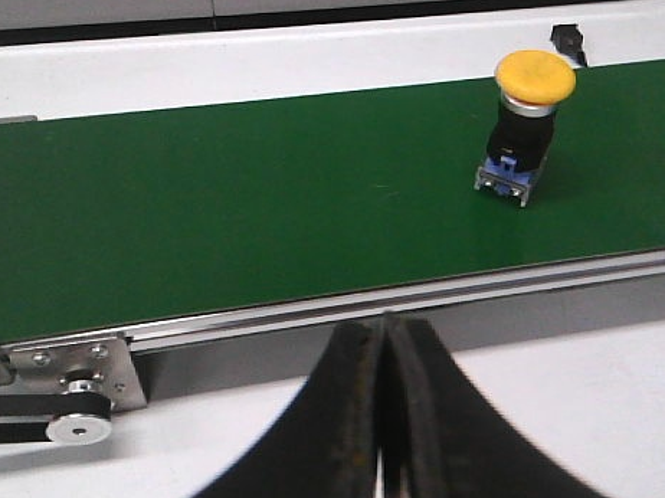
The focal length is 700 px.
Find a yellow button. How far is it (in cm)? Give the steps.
Location: (536, 78)
Edges: (495, 77), (575, 77)
Apparent size = 575 - 495 = 80 px
True size ~ 3.6 cm
Depth = focal length * true size / apparent size = 700 * 3.6 / 80 = 31.5 cm
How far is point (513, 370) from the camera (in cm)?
39.1
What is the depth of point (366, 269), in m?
0.345
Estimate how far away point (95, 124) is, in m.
0.407
